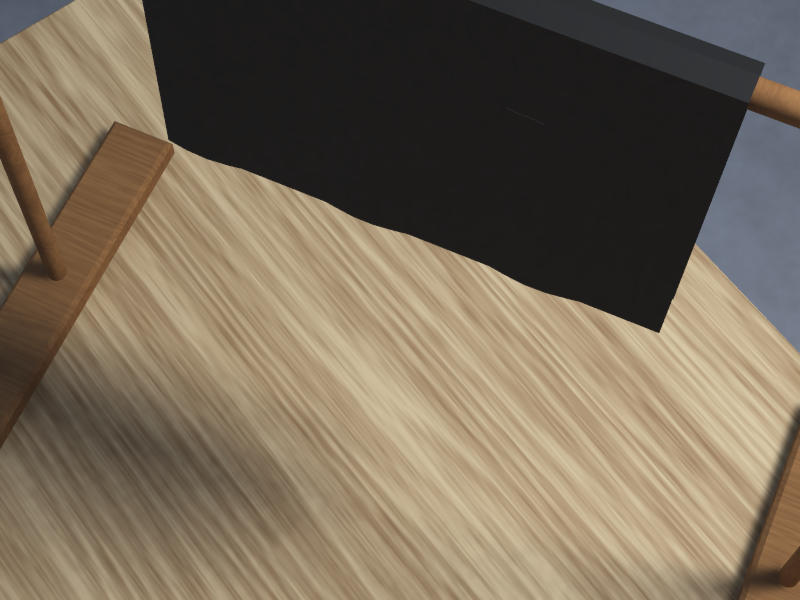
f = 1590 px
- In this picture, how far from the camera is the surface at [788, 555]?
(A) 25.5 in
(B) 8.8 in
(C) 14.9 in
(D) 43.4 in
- (A)
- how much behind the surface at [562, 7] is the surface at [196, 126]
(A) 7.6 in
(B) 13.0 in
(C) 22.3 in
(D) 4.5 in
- (D)
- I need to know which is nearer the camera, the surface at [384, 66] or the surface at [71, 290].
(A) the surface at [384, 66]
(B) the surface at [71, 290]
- (A)
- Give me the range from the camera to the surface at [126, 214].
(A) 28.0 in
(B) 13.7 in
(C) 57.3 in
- (A)
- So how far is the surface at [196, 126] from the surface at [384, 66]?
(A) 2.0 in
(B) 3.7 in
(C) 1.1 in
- (B)
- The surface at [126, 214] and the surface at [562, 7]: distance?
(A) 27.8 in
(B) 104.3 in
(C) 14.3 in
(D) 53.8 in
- (C)
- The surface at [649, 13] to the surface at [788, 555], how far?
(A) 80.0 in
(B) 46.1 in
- (B)
